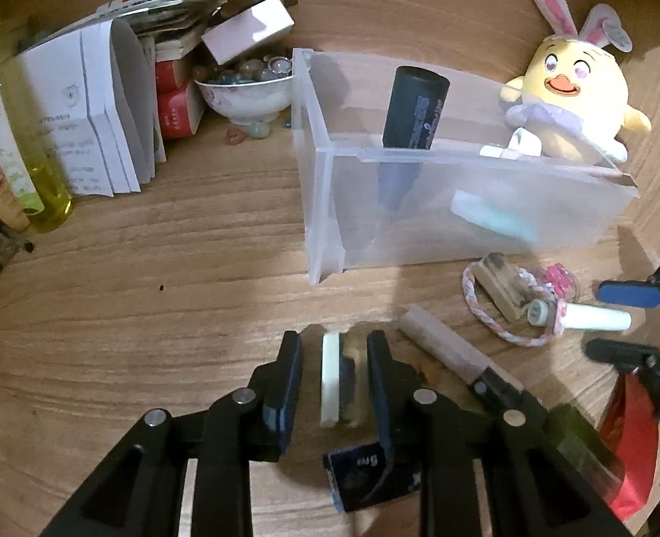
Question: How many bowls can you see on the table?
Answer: One

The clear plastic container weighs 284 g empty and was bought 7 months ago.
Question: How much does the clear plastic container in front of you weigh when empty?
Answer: The clear plastic container weighs 284 g when empty.

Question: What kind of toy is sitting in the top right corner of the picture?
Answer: Plushie

Question: If I drew a straight line from the spot at pixel (161, 231) to the small white-and-dark slab located at (338, 377), how long would it be?
Answer: 0.140 meters

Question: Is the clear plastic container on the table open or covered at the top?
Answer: Open at the top

